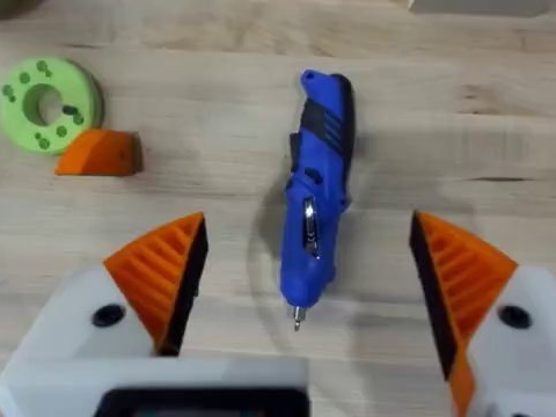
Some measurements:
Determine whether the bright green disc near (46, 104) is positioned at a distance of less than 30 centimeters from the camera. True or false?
false
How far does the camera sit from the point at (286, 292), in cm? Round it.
From where the picture was taken, the point at (286, 292) is about 36 centimeters away.
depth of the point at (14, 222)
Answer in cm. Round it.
From where the picture was taken, the point at (14, 222) is about 42 centimeters away.
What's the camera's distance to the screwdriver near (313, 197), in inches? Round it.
In camera coordinates, the screwdriver near (313, 197) has a depth of 14 inches.
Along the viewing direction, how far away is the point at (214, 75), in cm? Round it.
The distance between the lens and the point at (214, 75) is 39 centimeters.
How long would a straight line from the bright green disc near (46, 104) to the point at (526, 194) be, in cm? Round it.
A string stretched from the bright green disc near (46, 104) to the point at (526, 194) would measure 45 centimeters.
